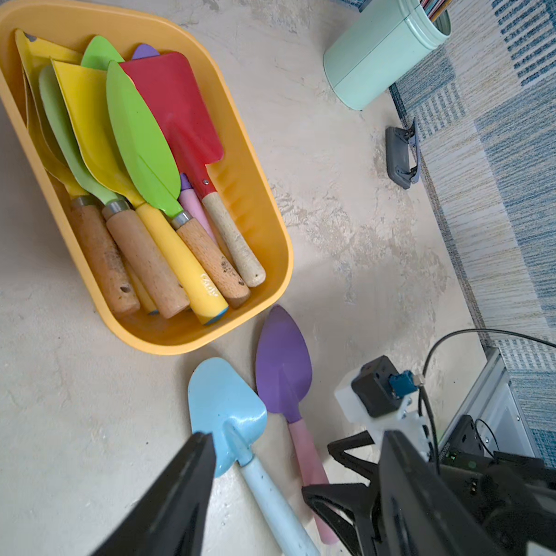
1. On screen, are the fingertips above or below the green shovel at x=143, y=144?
The fingertips appear below the green shovel at x=143, y=144 in the frame.
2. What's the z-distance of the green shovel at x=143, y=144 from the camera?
25.3 cm or so.
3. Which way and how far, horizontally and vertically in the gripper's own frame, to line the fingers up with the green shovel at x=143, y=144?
The sideways and vertical offset from the gripper's axis to the green shovel at x=143, y=144 is 12.6 cm to the left and 5.9 cm up.
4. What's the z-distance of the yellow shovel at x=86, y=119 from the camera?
22.6 cm or so.
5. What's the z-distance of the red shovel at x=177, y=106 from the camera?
27.8 cm or so.
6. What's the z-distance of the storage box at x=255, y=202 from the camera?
29.8 cm or so.
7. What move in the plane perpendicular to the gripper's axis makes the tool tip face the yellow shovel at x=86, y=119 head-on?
Just 15.4 cm to the left and 7.7 cm up.
